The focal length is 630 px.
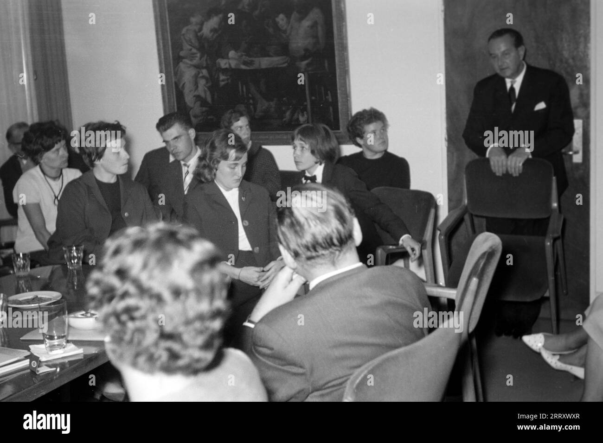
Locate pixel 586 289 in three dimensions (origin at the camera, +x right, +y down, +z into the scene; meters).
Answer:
(1.72, 0.41, 3.77)

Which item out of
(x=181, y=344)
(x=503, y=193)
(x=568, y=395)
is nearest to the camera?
(x=181, y=344)

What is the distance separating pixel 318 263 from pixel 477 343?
214 centimetres

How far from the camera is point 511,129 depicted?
376 cm

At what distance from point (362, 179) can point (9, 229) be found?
2.83 meters

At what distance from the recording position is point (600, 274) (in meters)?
3.69

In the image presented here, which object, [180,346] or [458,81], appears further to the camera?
[458,81]

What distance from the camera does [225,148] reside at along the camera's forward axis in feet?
9.34

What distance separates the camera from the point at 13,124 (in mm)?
4652

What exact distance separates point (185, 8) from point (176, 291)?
3971 millimetres

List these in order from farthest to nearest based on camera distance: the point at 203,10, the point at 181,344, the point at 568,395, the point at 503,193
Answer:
1. the point at 203,10
2. the point at 503,193
3. the point at 568,395
4. the point at 181,344

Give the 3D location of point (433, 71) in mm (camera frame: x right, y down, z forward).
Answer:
(833, -953, 3959)

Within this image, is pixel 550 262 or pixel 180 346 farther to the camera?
pixel 550 262

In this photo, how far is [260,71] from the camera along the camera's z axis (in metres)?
4.45

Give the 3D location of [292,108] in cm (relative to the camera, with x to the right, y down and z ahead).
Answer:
(-6, -80, 440)

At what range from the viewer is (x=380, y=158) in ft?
13.3

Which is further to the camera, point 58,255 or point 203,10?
point 203,10

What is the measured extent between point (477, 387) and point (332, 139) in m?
1.76

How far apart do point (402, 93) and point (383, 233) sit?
97 centimetres

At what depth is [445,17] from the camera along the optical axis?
3.88 meters

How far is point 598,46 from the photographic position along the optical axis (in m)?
3.45

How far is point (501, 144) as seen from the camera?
12.4ft

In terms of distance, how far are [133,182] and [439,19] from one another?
2.12m
